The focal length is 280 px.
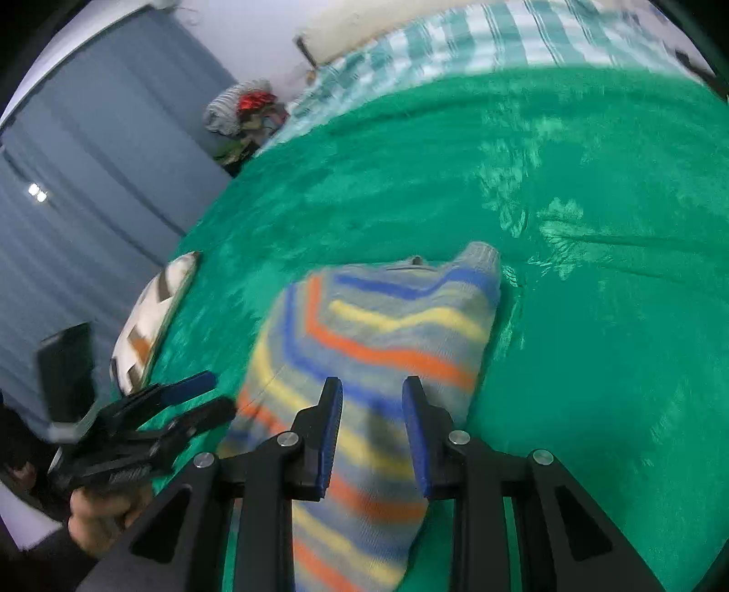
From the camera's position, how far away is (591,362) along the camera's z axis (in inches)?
4.40

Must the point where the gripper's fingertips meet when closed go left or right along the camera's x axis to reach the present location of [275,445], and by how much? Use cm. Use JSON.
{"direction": "left", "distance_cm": 2.9}

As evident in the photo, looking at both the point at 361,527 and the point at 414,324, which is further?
the point at 414,324

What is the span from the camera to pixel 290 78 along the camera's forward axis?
1.41m

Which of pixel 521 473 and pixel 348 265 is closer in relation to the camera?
pixel 521 473

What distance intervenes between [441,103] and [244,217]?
46.5cm

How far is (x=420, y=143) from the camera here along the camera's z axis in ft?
1.06

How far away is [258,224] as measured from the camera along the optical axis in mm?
475

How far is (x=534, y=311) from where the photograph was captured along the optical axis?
144 millimetres

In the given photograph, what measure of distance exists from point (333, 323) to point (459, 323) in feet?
0.34

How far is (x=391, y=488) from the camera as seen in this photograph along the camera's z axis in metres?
0.13

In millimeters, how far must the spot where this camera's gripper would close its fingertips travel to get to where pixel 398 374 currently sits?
34

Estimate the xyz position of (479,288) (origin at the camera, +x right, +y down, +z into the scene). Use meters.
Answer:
(0.066, -0.015, 0.155)

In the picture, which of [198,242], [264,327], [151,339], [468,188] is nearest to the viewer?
[468,188]

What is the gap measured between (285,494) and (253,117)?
7.296ft

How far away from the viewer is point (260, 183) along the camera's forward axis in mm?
669

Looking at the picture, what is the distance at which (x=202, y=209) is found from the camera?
1.57m

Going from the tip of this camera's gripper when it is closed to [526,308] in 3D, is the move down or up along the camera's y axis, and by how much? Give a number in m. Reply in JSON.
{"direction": "up", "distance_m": 0.040}

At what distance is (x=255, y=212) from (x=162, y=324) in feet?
1.04

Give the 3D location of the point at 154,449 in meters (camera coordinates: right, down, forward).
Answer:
(-0.136, 0.087, 0.126)

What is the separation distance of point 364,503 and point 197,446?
22.3 cm

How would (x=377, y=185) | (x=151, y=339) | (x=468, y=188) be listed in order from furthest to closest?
(x=151, y=339) > (x=377, y=185) > (x=468, y=188)

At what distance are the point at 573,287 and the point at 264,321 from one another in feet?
0.93

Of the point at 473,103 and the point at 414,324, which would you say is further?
the point at 473,103

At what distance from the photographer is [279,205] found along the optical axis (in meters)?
0.47

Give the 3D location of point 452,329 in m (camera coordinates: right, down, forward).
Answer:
(0.047, 0.008, 0.150)

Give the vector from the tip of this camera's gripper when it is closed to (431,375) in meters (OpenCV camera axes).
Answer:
(0.033, -0.004, 0.015)
